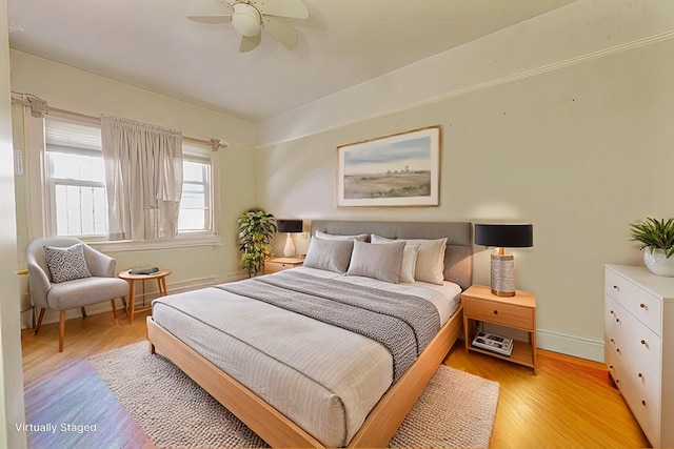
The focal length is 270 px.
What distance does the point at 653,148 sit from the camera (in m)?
1.98

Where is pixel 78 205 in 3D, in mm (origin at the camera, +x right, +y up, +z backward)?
(-3033, 222, -3201)

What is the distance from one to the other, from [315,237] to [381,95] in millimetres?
1971

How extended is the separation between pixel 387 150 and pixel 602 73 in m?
1.90

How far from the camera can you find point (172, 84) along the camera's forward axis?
11.3 ft

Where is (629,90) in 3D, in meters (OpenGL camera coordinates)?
(2.19, 1.00, -2.05)

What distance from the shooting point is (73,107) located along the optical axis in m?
3.05

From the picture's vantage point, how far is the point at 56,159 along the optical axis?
9.98ft

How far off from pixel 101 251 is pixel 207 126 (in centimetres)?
224

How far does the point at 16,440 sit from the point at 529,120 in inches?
130

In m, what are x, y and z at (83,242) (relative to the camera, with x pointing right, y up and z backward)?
(-2.93, -0.21, -3.15)

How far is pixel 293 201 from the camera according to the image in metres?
4.37

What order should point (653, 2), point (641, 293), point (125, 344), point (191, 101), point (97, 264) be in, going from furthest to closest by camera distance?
point (191, 101) > point (97, 264) > point (125, 344) > point (653, 2) > point (641, 293)

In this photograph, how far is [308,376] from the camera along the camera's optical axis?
1.20 meters

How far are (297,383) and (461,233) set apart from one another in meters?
2.17

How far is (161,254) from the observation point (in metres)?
3.79

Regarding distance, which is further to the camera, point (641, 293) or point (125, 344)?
point (125, 344)

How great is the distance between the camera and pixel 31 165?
2811 millimetres

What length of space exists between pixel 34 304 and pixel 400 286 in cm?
349

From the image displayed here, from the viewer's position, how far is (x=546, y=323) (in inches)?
94.2

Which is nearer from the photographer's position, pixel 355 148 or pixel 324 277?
pixel 324 277

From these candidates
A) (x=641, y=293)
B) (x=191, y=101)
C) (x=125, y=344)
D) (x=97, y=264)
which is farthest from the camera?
(x=191, y=101)
